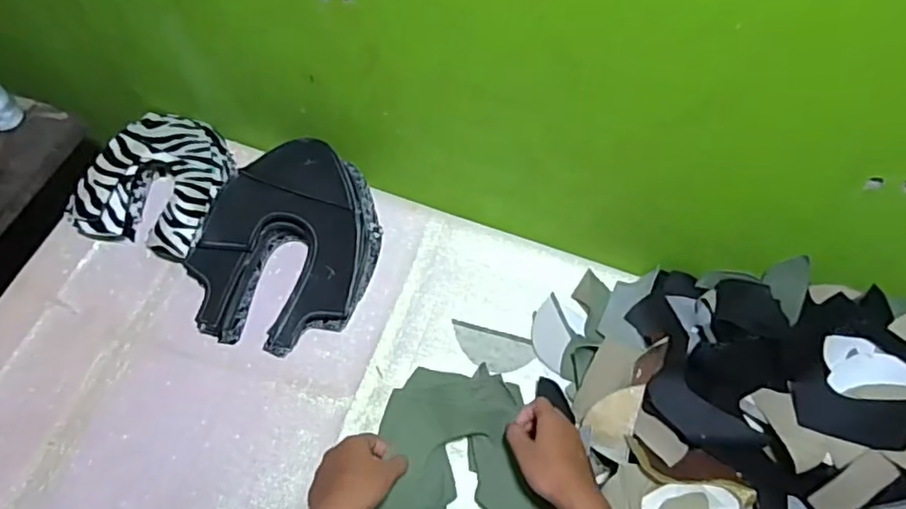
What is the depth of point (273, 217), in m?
0.663
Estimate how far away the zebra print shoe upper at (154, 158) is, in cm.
74.7
